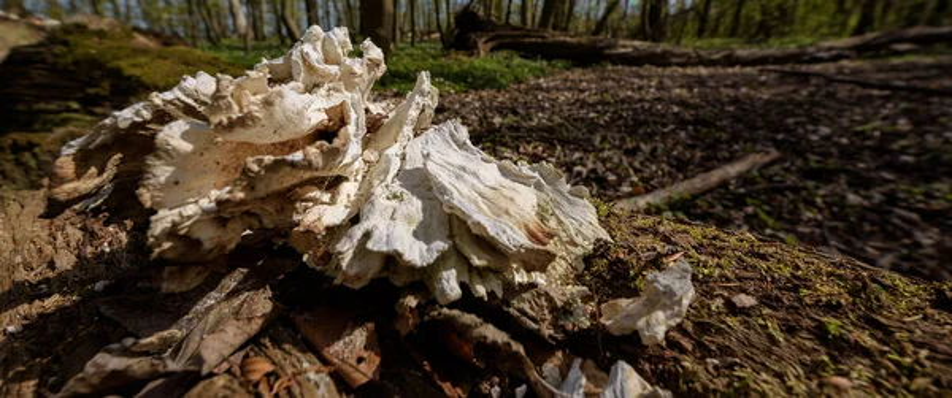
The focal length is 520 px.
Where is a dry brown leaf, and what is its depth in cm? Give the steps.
Pixel: (341, 343)
Edge pixels: (295, 313), (378, 373)
Size in pixels = √((378 - 295)² + (373 - 313)²) = 102 px
Physical size ≈ 5.0 cm
Distance from the camera = focal length × physical size / size in pixels = 520 × 5.0 / 102 = 25.5 cm
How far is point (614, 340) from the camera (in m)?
0.258
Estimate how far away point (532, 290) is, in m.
0.269
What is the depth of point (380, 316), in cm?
26.3
